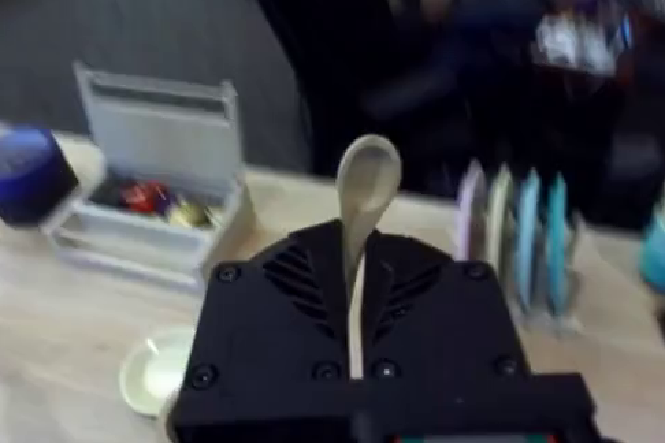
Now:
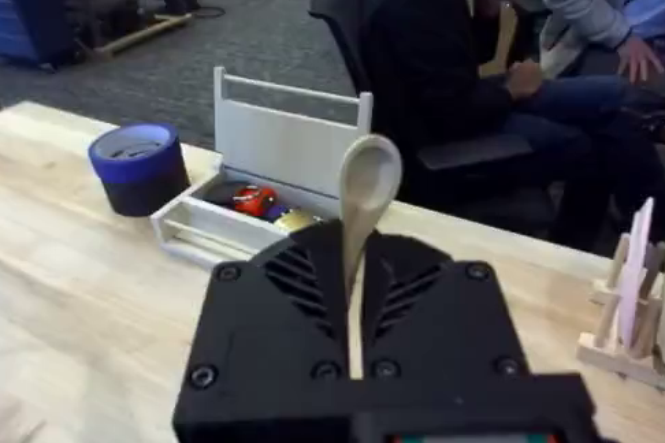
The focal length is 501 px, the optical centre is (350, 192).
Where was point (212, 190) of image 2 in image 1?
[102, 193]
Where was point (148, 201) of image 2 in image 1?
[35, 207]
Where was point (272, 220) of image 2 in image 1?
[168, 219]
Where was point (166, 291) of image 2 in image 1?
[71, 300]
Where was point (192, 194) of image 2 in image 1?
[84, 202]
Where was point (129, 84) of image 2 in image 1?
[0, 45]
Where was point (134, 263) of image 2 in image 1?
[35, 275]
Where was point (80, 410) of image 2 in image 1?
[5, 427]
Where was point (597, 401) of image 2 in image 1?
hidden
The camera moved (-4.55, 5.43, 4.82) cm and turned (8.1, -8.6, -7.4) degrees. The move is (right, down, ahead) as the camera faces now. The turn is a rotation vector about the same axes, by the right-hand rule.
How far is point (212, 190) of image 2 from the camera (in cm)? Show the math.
Same point in image 1: (102, 193)
Lens distortion: small
Without the rotation = (102, 193) rotated by (-8.1, 8.6, 7.4) degrees = (186, 236)
Shift in y = 236 − 190 = 46 px
Pixels from centre = 236 − 192 = 44 px
Depth = (focal length × move down − pixels from centre × move ahead) ÷ shift = (501 × 5.43 − 44 × 4.82) ÷ 46 = (2720.43 − 212.08) ÷ 46 = 2508.35 ÷ 46 = 54.5 cm
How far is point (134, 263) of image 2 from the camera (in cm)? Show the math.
Same point in image 1: (35, 275)
Lens distortion: small
Without the rotation = (35, 275) rotated by (-8.1, 8.6, 7.4) degrees = (113, 305)
Shift in y = 305 − 263 = 42 px
Pixels from centre = 305 − 192 = 113 px
Depth = (focal length × move down − pixels from centre × move ahead) ÷ shift = (501 × 5.43 − 113 × 4.82) ÷ 42 = (2720.43 − 544.66) ÷ 42 = 2175.77 ÷ 42 = 51.8 cm
